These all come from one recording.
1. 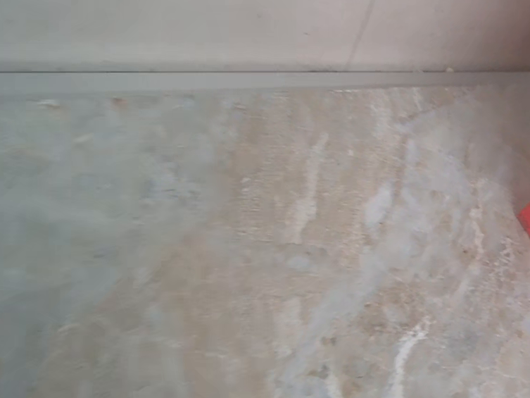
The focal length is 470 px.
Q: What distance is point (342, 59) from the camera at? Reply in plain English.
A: The camera sees point (342, 59) at a depth of 0.355 m.
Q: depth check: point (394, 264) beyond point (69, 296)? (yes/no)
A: yes
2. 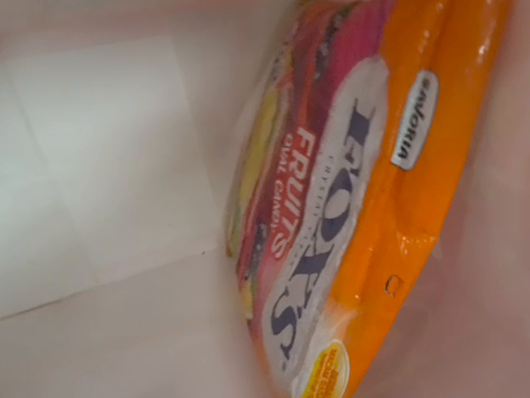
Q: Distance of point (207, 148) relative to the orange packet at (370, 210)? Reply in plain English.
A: The distance from the orange packet at (370, 210) to point (207, 148) is 0.147 m.
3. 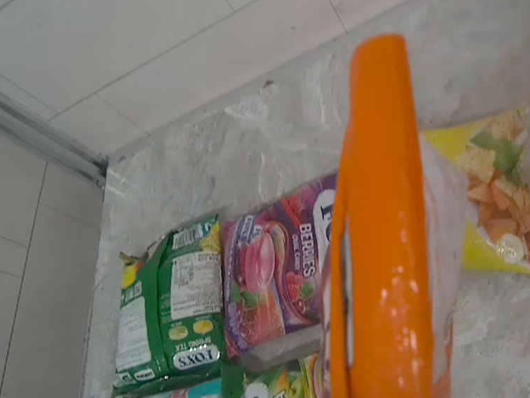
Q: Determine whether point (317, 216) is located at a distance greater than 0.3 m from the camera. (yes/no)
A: yes
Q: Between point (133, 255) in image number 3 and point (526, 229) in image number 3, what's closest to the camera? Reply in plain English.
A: The nearer to the camera, of point (133, 255) in image number 3 and point (526, 229) in image number 3, is point (526, 229) in image number 3.
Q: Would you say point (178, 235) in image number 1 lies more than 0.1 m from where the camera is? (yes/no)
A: yes
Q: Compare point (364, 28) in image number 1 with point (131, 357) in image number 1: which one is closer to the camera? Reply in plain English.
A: From the camera's viewpoint, the closer of point (364, 28) in image number 1 and point (131, 357) in image number 1 is point (131, 357) in image number 1.
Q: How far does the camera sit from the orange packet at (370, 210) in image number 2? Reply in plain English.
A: From the lens, the orange packet at (370, 210) in image number 2 is about 0.138 m away.
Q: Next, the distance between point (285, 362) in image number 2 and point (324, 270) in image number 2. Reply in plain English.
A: Point (285, 362) in image number 2 and point (324, 270) in image number 2 sit about 0.032 m from each other.
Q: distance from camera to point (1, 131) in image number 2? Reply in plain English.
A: Measured from the camera, point (1, 131) in image number 2 is 0.244 m away.
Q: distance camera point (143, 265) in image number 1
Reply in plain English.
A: From the lens, point (143, 265) in image number 1 is about 0.232 m away.
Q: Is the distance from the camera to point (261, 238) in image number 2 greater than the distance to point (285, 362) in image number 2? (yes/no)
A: yes
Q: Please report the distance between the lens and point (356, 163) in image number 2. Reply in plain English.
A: Relative to the camera, point (356, 163) in image number 2 sits at a depth of 0.146 m.
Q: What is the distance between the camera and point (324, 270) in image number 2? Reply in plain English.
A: The estimated depth of point (324, 270) in image number 2 from the camera is 0.148 m.
